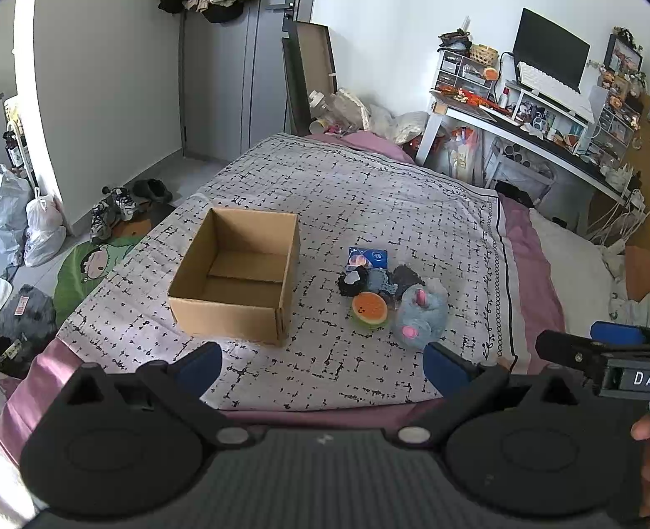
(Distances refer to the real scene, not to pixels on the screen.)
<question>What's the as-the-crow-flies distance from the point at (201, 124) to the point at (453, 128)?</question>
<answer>Roughly 1387 mm.</answer>
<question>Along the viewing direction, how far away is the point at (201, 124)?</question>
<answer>Roughly 1616 mm.</answer>
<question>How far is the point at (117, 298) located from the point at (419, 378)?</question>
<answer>Roughly 492 mm.</answer>
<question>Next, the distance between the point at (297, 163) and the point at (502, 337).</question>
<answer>Roughly 671 mm.</answer>
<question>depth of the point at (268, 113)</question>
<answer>Roughly 1470 mm.</answer>
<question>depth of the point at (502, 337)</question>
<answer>Roughly 481 mm.</answer>
